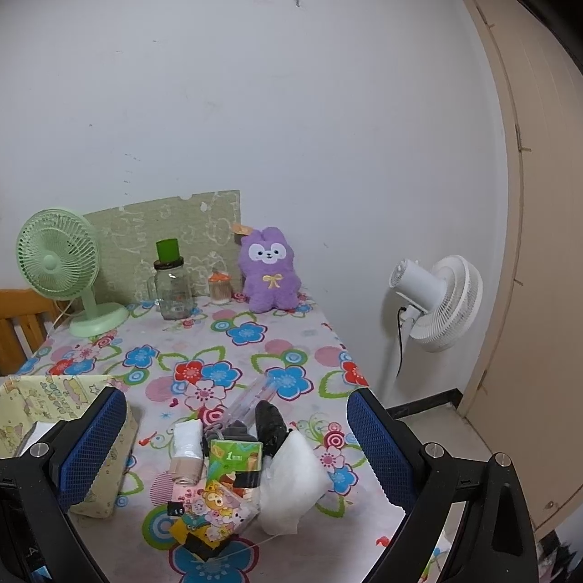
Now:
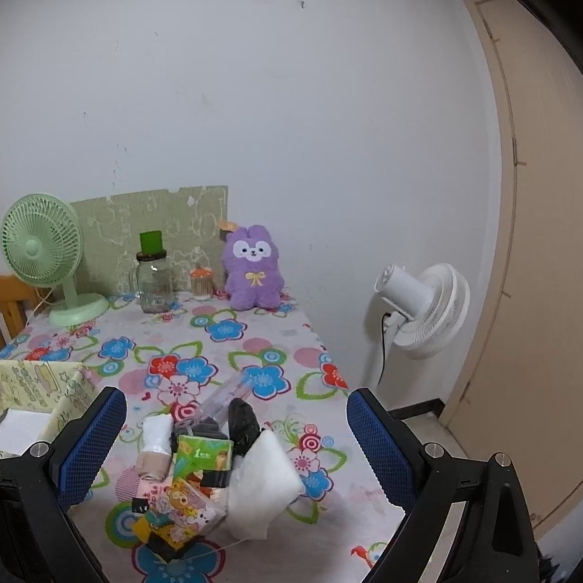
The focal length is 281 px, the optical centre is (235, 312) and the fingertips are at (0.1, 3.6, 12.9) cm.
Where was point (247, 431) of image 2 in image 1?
[275, 432]
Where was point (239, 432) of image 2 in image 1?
[267, 433]
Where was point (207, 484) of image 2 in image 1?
[239, 485]
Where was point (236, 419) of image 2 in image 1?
[264, 421]
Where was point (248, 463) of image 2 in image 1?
[278, 463]
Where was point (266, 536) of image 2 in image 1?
[296, 531]
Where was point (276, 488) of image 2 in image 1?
[305, 485]
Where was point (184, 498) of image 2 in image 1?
[219, 499]
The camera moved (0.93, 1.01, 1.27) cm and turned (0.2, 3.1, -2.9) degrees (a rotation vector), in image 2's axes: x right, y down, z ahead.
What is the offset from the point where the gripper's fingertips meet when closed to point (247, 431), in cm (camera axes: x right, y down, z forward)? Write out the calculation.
In image 1: (275, 432)
Lens distortion: small
Without the rotation = (275, 432) rotated by (-0.2, -3.1, 2.9) degrees = (254, 434)
Shift in x = 254 - 247 = 7 px, too small to triangulate
Depth by eye ~ 27.4 cm
Right of the camera ~ 1.2 cm
Down from the camera ~ 12.4 cm
From the fingertips = (right, down, depth) - fingertips = (1.2, 12.4, 27.4) - (0.1, 3.6, 12.9) = (1.1, 8.8, 14.5) cm
Would closing now pinch that exact spot? no
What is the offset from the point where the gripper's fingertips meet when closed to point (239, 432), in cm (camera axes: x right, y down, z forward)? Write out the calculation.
In image 1: (267, 433)
Lens distortion: small
Without the rotation = (267, 433) rotated by (-0.2, -3.1, 2.9) degrees = (246, 435)
Shift in x = 246 - 239 = 7 px, too small to triangulate
Depth by eye ~ 28.1 cm
Right of the camera ~ 0.4 cm
Down from the camera ~ 12.8 cm
From the fingertips = (right, down, depth) - fingertips = (0.4, 12.8, 28.1) - (0.1, 3.6, 12.9) = (0.3, 9.2, 15.2) cm
Would closing now pinch that exact spot? no
